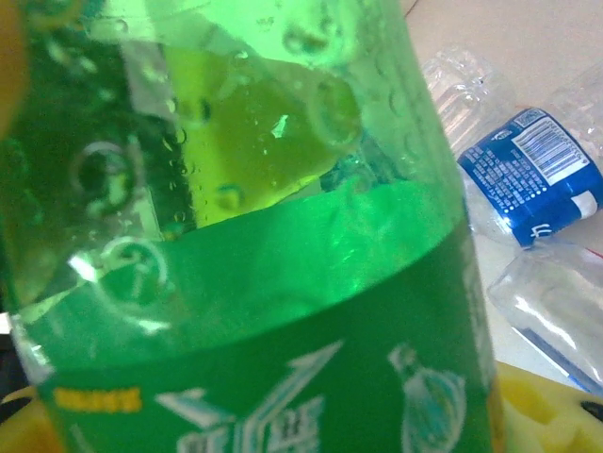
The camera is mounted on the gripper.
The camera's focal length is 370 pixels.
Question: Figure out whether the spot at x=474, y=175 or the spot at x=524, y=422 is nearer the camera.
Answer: The spot at x=524, y=422

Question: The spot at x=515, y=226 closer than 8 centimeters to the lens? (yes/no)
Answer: No

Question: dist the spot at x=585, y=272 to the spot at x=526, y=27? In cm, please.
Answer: 19 centimeters

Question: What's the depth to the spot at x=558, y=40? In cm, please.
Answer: 24 centimeters

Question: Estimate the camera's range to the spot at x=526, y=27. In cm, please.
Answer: 26 centimeters

